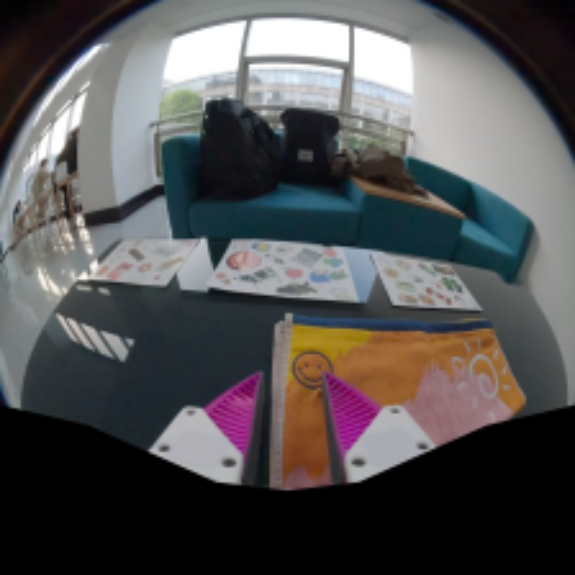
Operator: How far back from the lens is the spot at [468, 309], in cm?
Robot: 29.3 cm.
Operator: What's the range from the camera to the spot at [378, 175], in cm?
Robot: 71.5 cm.
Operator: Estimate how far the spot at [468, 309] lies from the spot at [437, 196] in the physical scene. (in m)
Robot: 1.254 m.
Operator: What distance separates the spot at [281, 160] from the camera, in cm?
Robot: 92.8 cm.
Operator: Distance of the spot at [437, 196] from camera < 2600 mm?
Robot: Yes.
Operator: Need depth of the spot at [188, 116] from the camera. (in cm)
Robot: 194.7 cm.
